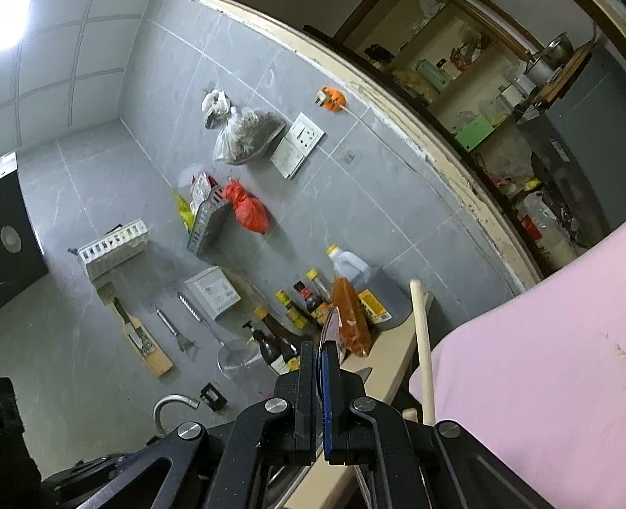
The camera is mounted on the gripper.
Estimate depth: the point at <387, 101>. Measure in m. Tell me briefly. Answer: It's about 0.544 m away.
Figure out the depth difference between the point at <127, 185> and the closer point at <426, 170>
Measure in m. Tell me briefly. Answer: Depth difference is 0.400 m.
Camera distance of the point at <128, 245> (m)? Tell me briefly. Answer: Somewhere near 0.740 m.
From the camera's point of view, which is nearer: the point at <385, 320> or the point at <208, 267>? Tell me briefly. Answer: The point at <385, 320>, by the look of it.
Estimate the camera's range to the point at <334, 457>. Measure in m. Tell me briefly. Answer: It's roughly 0.064 m from the lens.
